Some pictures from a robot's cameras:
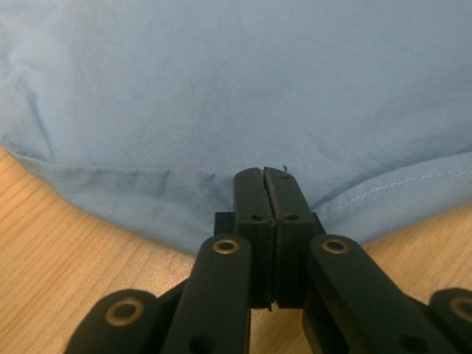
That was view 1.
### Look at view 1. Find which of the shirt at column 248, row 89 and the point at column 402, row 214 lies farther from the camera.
The shirt at column 248, row 89

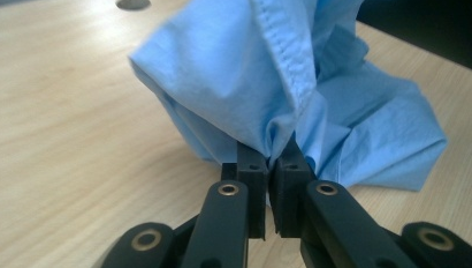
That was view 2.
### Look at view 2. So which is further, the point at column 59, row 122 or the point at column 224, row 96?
The point at column 59, row 122

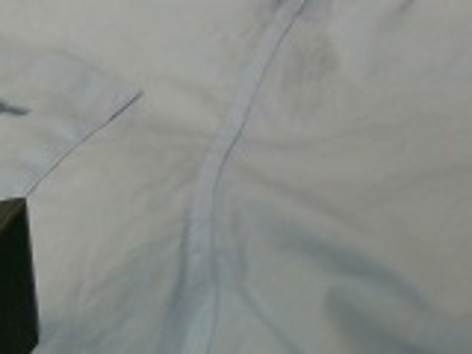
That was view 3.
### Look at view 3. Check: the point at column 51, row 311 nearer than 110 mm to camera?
No

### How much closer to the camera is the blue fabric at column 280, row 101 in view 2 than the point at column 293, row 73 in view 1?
51 mm

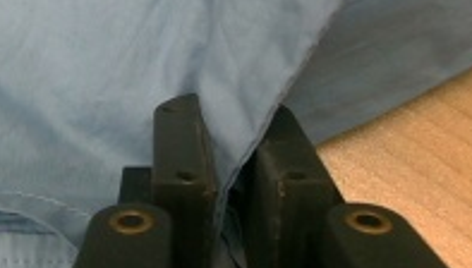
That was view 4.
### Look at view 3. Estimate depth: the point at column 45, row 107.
215 mm

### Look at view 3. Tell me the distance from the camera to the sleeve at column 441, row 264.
173 mm

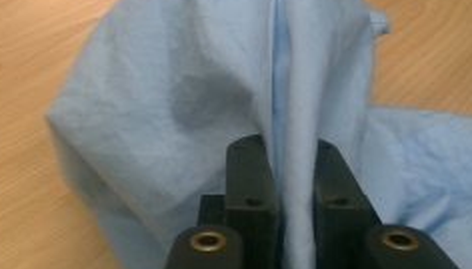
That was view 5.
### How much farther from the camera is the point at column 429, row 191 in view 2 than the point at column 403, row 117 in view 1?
83 mm

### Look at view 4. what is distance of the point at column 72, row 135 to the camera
96 mm

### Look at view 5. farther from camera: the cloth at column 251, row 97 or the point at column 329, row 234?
The cloth at column 251, row 97

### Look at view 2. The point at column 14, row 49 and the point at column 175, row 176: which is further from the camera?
The point at column 14, row 49

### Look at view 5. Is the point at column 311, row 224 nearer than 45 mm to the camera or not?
No

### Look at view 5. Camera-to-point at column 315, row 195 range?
86 mm

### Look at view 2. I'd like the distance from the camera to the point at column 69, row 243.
158 mm

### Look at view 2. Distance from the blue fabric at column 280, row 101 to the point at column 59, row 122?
215 mm

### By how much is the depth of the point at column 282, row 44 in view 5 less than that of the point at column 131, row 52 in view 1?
47 mm

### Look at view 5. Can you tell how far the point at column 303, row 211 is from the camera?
86 mm

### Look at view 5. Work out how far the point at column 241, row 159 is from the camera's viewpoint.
95 mm

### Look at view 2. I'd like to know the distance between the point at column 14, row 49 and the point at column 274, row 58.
339 mm

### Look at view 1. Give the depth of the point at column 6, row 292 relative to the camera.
115 mm

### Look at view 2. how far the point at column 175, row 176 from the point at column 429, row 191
210 mm

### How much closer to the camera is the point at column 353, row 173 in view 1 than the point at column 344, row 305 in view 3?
58 mm

